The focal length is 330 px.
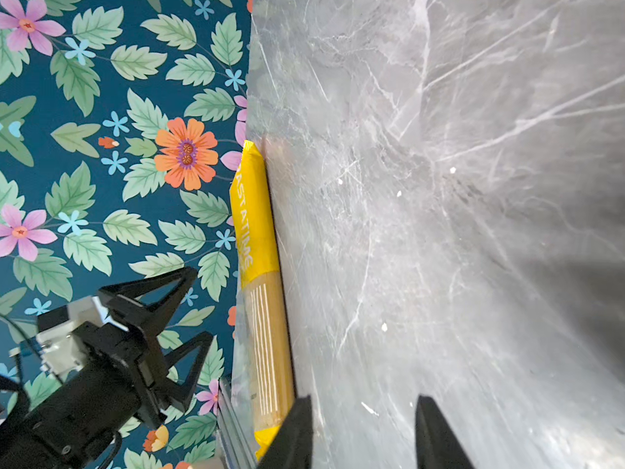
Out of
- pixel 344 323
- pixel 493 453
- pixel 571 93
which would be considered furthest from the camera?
pixel 344 323

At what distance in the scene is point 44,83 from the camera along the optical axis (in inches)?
19.11

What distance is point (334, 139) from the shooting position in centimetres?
25.3

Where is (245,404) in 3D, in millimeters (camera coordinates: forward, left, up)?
(463, 85, -211)

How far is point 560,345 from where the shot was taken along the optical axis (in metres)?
0.103

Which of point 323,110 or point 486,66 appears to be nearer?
point 486,66

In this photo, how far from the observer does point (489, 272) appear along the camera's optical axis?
12.9 cm

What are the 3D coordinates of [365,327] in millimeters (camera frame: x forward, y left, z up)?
(209, -35, -55)

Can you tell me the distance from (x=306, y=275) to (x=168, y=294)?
126 millimetres

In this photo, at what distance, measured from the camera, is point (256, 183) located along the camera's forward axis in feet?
1.270

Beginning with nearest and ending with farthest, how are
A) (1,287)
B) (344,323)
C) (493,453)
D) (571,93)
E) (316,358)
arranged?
(571,93) < (493,453) < (344,323) < (316,358) < (1,287)

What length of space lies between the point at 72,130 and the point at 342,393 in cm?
49.8

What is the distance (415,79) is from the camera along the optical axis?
17.3cm

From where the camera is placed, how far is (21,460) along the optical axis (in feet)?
0.852

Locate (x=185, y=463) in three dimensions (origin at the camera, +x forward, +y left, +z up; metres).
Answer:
(0.602, 0.205, -0.358)

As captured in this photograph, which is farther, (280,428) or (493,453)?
(493,453)

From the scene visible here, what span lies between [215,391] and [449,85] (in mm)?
607

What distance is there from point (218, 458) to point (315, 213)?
0.208 metres

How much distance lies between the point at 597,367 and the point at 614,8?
10.7cm

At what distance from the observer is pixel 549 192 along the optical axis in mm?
107

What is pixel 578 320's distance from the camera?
98 millimetres

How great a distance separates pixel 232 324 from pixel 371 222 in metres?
0.468

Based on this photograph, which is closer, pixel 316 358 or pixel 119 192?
pixel 316 358
